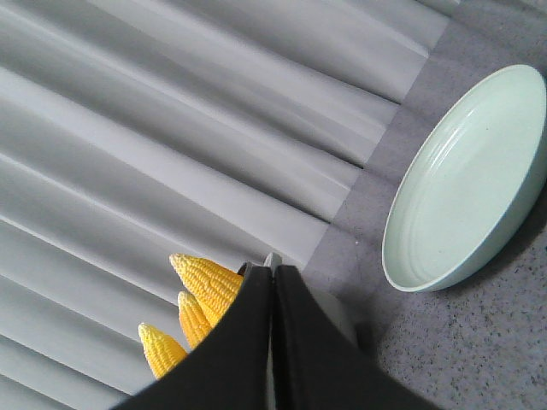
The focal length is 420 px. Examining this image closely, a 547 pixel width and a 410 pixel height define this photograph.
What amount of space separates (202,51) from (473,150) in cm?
51.9

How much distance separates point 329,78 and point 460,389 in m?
0.55

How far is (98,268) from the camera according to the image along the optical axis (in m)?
0.91

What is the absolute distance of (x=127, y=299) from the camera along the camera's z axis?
0.92m

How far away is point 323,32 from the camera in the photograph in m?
0.72

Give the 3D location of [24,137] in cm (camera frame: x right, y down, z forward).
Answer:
(-47.5, -10.4, 81.7)

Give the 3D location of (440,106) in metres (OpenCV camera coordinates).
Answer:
(0.210, -0.108, 0.536)

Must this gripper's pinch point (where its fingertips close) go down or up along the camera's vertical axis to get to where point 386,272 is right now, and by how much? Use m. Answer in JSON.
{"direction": "down", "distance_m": 0.040}

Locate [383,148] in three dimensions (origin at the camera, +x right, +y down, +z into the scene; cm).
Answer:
(18.2, -7.3, 70.3)

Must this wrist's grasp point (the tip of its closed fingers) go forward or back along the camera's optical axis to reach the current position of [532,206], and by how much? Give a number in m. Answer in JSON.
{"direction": "forward", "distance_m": 0.139}

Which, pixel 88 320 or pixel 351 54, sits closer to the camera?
pixel 351 54

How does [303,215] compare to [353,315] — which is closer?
[353,315]

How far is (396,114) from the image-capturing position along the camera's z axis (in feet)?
2.38

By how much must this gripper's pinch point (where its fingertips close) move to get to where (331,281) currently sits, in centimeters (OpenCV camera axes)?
(8.6, 10.3, 51.1)

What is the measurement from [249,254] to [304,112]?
30.1 centimetres

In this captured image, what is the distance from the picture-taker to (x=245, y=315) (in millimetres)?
88

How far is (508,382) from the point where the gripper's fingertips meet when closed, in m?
0.18

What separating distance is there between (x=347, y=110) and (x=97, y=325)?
2.353ft

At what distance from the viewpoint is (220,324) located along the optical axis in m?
0.09

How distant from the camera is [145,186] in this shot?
831 mm

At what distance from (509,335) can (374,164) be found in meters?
0.48

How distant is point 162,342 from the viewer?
1.661 ft

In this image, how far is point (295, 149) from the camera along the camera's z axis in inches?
29.89

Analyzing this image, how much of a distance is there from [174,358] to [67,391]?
67.3cm

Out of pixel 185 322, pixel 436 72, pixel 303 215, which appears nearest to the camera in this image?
pixel 185 322

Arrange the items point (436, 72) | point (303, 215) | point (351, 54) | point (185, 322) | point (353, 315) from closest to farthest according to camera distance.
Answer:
point (353, 315)
point (185, 322)
point (436, 72)
point (351, 54)
point (303, 215)

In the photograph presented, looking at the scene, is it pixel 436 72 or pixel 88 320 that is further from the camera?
pixel 88 320
